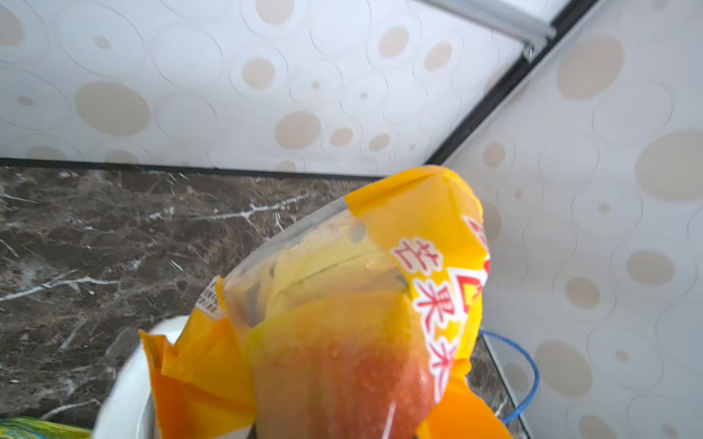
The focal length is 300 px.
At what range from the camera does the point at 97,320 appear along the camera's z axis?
40.7 cm

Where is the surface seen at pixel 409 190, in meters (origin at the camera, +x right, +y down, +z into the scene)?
(0.018, -0.009, 0.098)

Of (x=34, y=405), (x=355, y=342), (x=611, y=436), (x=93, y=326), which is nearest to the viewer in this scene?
(x=355, y=342)

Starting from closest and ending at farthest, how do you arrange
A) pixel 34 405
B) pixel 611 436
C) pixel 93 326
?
1. pixel 34 405
2. pixel 93 326
3. pixel 611 436

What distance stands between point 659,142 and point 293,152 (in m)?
0.668

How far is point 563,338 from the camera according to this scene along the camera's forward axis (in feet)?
2.158

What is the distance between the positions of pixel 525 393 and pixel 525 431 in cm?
7.8

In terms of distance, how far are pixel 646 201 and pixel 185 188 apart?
2.716 ft

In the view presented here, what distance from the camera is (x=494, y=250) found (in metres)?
0.777

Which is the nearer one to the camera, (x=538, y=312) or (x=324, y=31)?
(x=324, y=31)

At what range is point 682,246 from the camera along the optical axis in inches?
20.57

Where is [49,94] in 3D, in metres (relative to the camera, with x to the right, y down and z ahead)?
(-0.461, -0.178, 0.428)

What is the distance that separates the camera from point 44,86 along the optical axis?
41.7cm

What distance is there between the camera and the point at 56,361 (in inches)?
14.43

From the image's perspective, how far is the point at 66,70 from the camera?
0.412m

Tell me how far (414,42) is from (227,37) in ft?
1.094

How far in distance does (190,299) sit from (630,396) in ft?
2.580

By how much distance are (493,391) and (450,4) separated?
0.707 meters

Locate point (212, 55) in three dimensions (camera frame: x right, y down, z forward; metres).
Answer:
(-0.225, -0.246, 0.471)

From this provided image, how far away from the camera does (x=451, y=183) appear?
0.319ft

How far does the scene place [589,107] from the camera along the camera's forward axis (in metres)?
0.621

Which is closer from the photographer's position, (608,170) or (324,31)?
(324,31)
